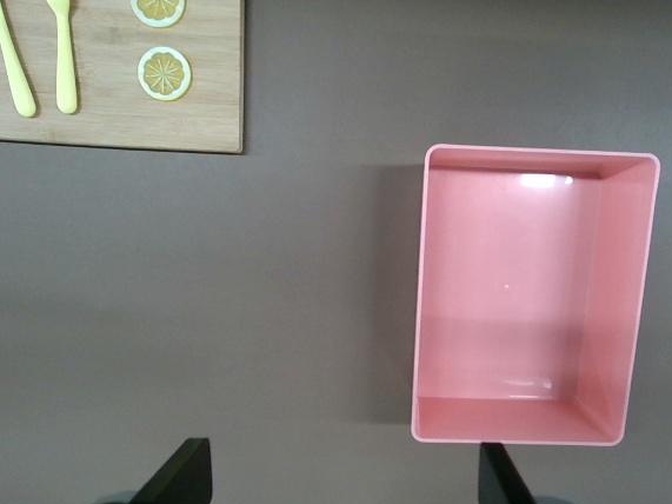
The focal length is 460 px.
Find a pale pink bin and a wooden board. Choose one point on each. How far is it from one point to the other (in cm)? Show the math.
Pale pink bin: at (618, 294), depth ≈ 52.2 cm
Wooden board: at (117, 117), depth ≈ 52.7 cm
Offset in the image plane ≈ 61.7 cm
Depth offset = 52.7 - 52.2 = 0.5 cm
Straight-line distance = √(offset in the image plane² + depth offset²) = √(61.7² + 0.5²) = 61.7 cm
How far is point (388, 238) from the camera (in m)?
0.564
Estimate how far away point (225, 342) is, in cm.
58.4
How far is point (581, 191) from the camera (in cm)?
55.6
